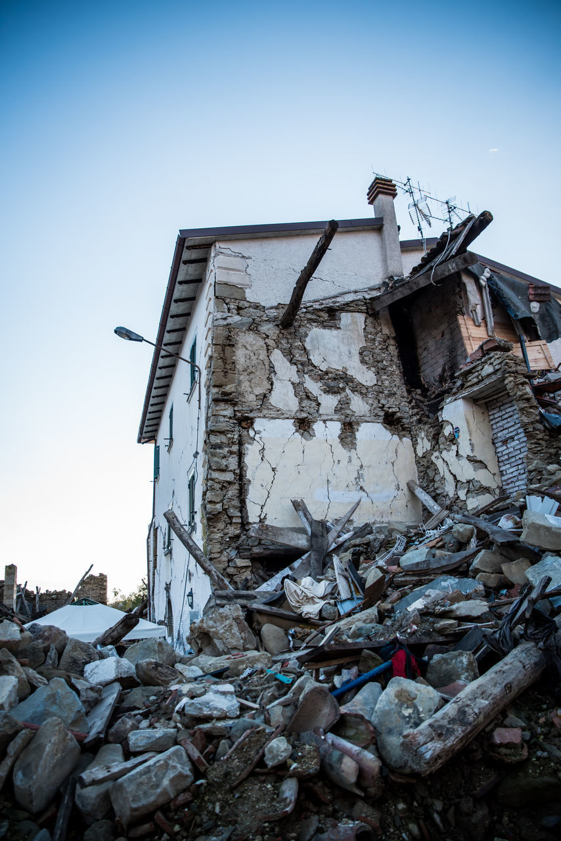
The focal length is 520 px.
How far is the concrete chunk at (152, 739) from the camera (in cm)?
332.4
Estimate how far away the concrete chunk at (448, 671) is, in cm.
371.1
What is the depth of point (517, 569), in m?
5.23
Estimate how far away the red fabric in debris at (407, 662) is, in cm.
383.8
